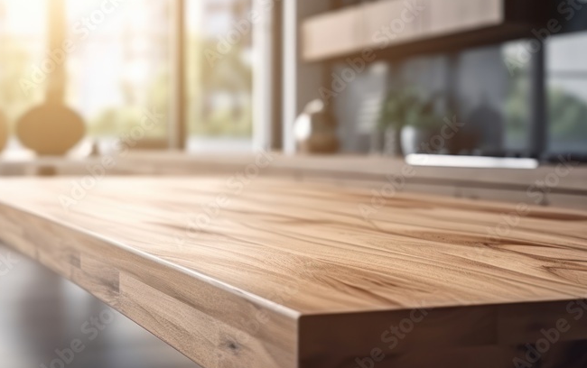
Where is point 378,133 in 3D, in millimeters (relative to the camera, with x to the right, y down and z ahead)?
(404, -242, 4496)

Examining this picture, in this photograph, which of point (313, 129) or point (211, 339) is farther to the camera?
point (313, 129)

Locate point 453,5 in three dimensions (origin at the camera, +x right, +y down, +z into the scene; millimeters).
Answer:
(605, -674, 3580)

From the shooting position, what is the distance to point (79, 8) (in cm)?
617

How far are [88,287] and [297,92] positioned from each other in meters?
4.53

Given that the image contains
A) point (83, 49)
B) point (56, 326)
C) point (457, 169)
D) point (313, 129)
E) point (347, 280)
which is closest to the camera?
point (347, 280)

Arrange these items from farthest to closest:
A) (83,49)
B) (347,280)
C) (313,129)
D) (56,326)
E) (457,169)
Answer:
(83,49)
(313,129)
(56,326)
(457,169)
(347,280)

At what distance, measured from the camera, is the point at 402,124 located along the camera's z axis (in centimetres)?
433

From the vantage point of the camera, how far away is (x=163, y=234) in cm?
107

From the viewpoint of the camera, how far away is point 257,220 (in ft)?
4.15

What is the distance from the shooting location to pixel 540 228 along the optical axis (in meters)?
1.12

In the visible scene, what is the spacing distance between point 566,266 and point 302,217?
59 cm

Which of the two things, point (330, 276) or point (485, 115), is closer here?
point (330, 276)

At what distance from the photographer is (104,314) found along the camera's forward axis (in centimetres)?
360

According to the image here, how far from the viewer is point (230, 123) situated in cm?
650

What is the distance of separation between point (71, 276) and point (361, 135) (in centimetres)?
398

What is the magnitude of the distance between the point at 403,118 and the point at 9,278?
204cm

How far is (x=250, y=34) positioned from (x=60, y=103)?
5.65 feet

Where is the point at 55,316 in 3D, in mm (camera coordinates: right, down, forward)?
(-911, 507, 3663)

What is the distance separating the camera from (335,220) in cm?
125

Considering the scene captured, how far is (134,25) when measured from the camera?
6.35 meters

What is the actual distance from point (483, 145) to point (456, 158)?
0.81 meters

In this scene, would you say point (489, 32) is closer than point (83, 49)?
Yes
